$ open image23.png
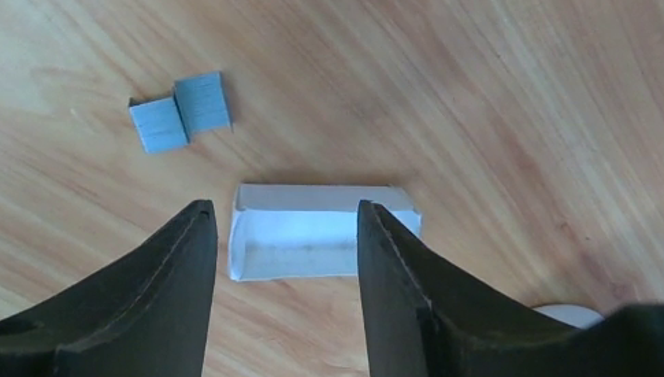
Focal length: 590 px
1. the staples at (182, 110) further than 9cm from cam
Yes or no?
yes
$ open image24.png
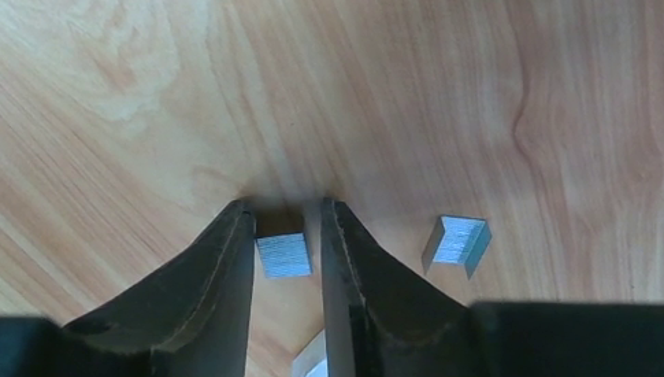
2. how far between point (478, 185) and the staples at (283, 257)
5.3cm
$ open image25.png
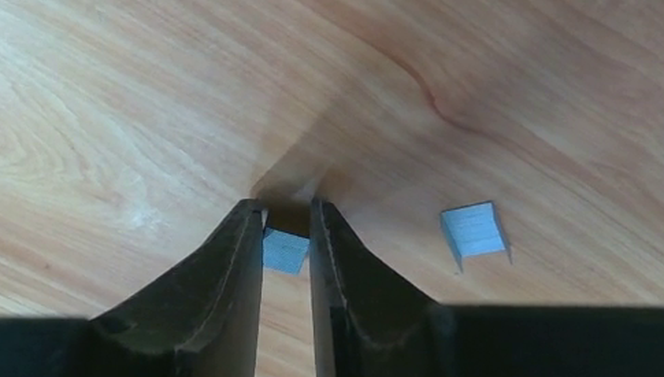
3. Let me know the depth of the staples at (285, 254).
15.8cm
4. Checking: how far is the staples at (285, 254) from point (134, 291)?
6.0cm
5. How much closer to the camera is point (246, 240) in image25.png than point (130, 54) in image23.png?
3.3cm
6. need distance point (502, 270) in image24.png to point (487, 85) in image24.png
6.3cm
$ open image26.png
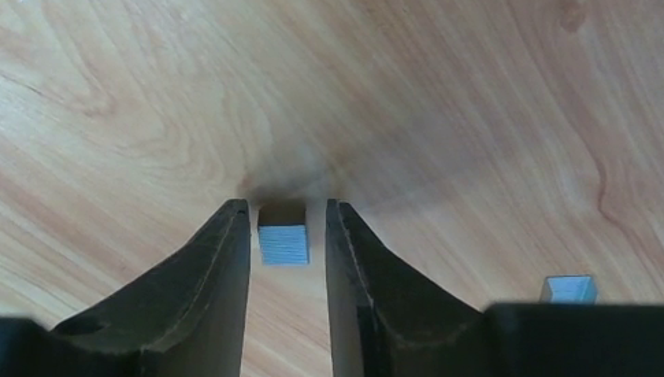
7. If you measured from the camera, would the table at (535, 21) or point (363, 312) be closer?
point (363, 312)
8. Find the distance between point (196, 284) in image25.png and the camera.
8.9cm
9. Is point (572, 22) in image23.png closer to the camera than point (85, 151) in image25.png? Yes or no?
no
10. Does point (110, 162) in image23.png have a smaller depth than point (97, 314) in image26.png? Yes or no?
no
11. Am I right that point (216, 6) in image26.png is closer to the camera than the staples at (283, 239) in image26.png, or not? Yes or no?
yes
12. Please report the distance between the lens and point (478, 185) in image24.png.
14.9cm
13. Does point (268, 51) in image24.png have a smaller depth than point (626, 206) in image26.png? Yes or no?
yes
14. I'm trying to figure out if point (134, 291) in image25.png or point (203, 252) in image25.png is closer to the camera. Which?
point (203, 252) in image25.png
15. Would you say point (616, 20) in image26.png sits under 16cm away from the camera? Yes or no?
yes
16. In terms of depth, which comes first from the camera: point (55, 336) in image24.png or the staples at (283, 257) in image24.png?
point (55, 336) in image24.png
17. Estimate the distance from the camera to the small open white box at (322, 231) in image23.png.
18.6cm
